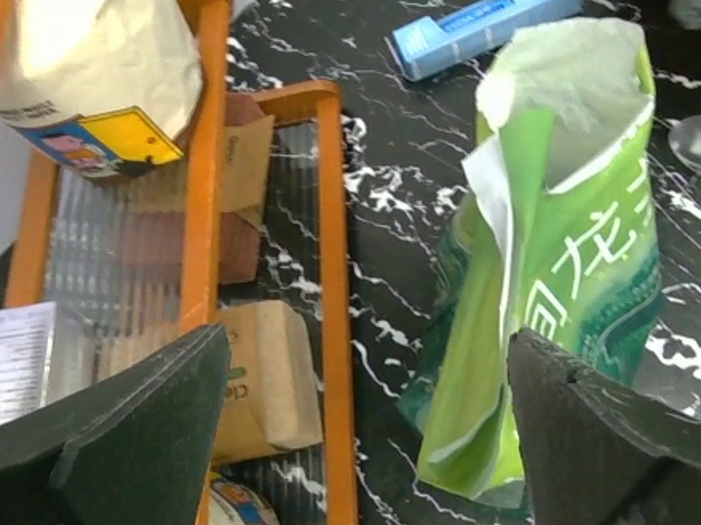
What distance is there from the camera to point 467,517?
1.395 feet

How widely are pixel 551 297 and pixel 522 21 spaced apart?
34.0 cm

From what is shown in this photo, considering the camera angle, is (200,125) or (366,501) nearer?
(200,125)

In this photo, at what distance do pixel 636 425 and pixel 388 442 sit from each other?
38.7cm

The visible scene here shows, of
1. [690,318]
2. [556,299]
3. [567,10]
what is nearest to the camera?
[556,299]

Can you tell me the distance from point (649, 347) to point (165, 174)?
35.1 cm

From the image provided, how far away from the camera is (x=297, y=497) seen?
1.514 feet

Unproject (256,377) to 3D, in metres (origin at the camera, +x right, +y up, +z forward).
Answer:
(-0.064, -0.079, 0.428)

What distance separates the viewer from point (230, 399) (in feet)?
1.401

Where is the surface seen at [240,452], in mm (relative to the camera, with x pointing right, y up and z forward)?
(-73, -127, 419)

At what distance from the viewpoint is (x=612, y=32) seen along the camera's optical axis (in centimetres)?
25.7

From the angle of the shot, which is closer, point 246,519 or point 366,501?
point 246,519

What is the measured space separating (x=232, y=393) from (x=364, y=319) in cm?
12.3

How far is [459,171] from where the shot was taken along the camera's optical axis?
1.699ft

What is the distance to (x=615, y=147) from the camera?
0.249 metres

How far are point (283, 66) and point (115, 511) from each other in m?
0.572

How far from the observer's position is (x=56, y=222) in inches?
16.62

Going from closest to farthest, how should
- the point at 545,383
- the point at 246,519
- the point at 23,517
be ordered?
the point at 23,517
the point at 545,383
the point at 246,519

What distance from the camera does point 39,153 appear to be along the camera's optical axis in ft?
1.430

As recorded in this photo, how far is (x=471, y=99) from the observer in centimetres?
53.8

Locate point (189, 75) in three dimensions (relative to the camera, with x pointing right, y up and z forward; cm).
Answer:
(-9.9, 11.5, 38.5)

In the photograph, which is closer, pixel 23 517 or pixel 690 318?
pixel 23 517

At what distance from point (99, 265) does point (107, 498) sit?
347 millimetres
